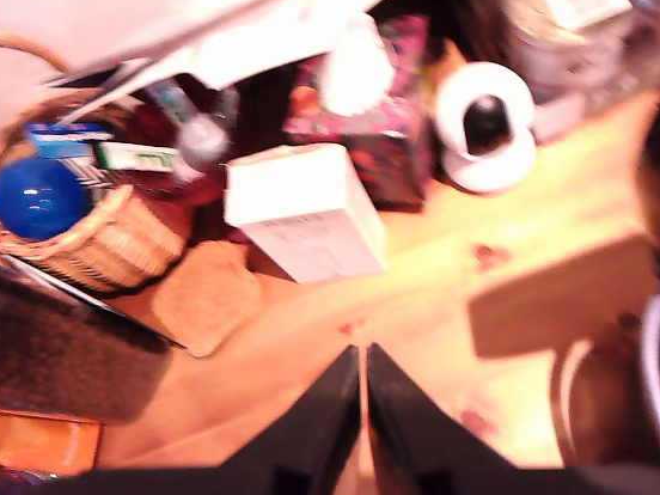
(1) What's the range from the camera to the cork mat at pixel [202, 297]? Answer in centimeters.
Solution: approx. 53.6 cm
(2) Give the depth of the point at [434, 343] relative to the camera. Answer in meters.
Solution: approx. 0.465 m
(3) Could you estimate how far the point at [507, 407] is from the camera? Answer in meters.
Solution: approx. 0.427 m
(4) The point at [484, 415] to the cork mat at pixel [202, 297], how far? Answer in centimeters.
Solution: approx. 28.2 cm
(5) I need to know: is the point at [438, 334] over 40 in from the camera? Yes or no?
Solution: no
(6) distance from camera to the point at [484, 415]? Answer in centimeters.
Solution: approx. 43.0 cm
